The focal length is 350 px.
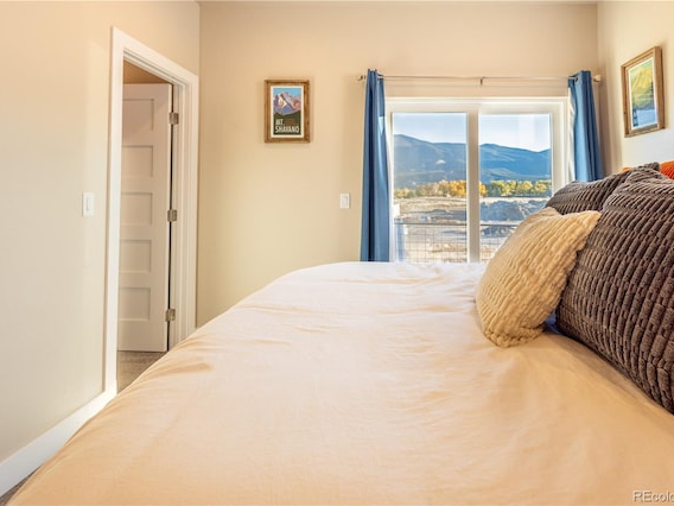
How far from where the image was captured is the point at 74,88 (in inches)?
67.7

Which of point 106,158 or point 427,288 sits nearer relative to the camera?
point 427,288

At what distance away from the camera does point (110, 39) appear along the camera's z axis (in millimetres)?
1933

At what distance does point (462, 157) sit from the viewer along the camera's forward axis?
9.63ft

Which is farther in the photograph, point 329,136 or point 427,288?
point 329,136

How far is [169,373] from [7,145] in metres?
1.43

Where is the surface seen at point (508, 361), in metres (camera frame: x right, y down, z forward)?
(0.34, 0.21, 0.70)

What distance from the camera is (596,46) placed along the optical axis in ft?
9.19

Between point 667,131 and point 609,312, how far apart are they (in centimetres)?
239

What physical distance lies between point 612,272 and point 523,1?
301 centimetres

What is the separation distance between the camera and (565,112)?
2857 mm

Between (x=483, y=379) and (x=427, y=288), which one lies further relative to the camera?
(x=427, y=288)

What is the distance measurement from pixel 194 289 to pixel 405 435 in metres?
2.65

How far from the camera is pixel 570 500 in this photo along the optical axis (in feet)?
1.26

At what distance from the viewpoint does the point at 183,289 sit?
109 inches

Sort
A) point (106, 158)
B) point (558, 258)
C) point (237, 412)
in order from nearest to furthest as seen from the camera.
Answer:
point (237, 412)
point (558, 258)
point (106, 158)

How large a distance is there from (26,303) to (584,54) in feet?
12.9

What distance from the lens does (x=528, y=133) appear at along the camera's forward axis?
2.95 m

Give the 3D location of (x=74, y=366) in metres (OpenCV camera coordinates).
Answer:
(-1.34, 0.58, 1.77)

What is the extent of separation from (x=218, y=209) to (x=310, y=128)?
99 cm

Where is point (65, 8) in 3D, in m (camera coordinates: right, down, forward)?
(-1.28, -1.15, 1.64)

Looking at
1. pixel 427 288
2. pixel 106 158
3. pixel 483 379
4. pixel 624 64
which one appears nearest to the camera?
pixel 483 379

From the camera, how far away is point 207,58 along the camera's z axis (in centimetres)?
283
